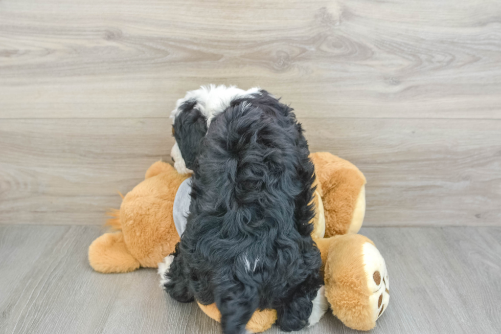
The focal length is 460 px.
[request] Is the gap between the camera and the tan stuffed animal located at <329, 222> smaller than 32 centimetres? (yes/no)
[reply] no
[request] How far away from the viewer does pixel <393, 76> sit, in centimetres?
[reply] 67
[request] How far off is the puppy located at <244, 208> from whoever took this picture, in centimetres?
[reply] 48
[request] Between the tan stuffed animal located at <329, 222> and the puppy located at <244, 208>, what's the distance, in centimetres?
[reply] 20
